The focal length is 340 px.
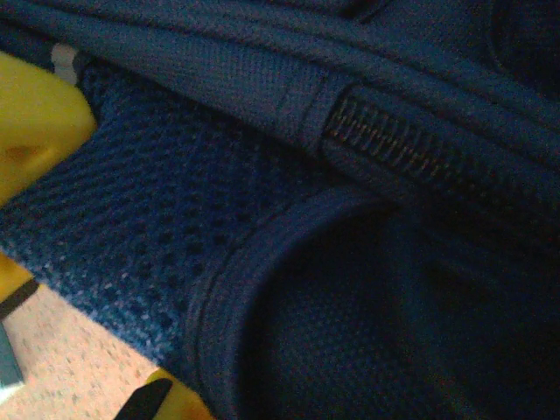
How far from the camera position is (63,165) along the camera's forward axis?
63mm

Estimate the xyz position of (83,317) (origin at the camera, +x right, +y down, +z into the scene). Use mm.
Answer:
(-121, 64, 208)

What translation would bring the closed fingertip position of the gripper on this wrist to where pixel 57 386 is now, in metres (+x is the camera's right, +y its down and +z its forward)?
(-0.138, 0.070, 0.113)

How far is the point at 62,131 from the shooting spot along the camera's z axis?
0.061 metres

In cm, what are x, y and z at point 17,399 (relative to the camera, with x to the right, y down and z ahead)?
(-16.6, 11.7, 21.4)

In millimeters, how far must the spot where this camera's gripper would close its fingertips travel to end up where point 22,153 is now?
73

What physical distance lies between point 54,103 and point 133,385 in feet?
0.583

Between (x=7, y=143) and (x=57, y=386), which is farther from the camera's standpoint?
(x=57, y=386)

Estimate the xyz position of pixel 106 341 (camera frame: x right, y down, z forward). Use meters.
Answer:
(-0.103, 0.076, 0.200)

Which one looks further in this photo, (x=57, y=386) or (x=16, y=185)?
(x=57, y=386)

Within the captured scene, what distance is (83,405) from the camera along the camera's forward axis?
0.198 meters

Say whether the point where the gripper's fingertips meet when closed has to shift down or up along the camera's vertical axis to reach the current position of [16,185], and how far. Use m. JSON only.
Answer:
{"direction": "up", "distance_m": 0.039}

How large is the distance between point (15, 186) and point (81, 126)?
0.015 meters

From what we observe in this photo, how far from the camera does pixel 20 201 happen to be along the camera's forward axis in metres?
0.058

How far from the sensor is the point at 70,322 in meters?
0.211

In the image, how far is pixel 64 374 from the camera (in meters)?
0.206

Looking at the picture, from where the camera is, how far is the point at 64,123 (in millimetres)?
61

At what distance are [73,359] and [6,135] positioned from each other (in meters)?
0.201

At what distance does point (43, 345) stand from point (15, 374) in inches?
0.96

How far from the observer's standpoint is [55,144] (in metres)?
0.061

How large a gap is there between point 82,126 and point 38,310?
21.3 centimetres

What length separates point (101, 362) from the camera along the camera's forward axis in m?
0.199

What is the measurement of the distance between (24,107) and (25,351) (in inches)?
8.96

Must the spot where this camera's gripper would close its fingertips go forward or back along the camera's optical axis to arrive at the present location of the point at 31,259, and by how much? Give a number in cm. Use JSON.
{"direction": "back", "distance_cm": 3.7}
